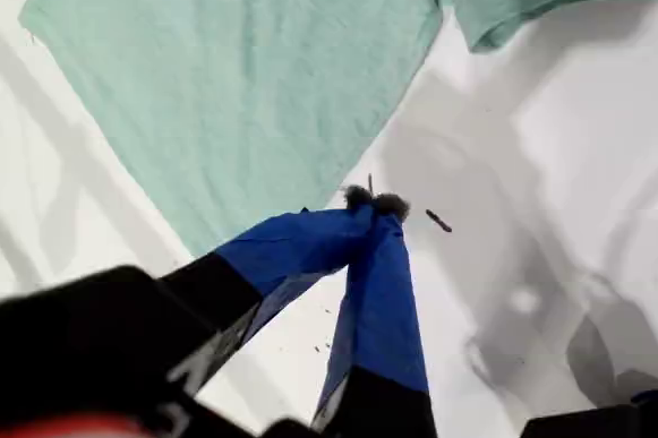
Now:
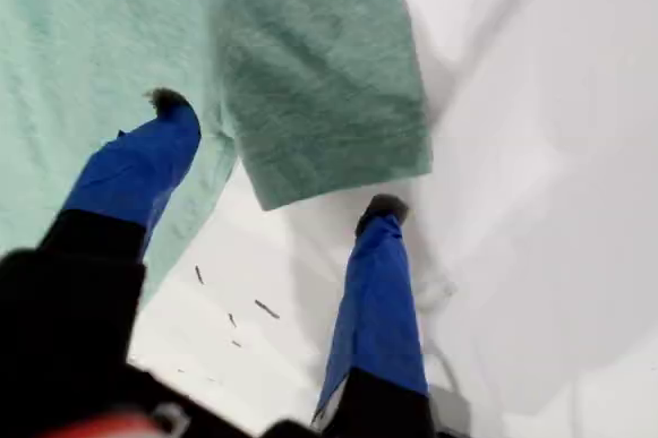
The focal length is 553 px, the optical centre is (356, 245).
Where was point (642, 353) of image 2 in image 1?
out of view
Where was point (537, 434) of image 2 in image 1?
out of view
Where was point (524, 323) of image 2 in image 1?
out of view
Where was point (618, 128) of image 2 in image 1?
out of view
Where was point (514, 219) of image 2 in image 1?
out of view
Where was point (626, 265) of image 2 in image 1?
out of view
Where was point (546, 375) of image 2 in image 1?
out of view
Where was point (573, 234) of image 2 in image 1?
out of view
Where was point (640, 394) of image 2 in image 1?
out of view
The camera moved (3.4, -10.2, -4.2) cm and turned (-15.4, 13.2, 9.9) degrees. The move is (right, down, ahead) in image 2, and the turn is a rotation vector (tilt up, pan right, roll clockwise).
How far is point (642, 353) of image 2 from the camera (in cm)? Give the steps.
Match in image 1: out of view, so can't triangulate
Depth by eye ≈ 23.2 cm
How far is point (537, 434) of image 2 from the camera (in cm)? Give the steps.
Match in image 1: out of view, so can't triangulate
Depth by eye ≈ 26.8 cm
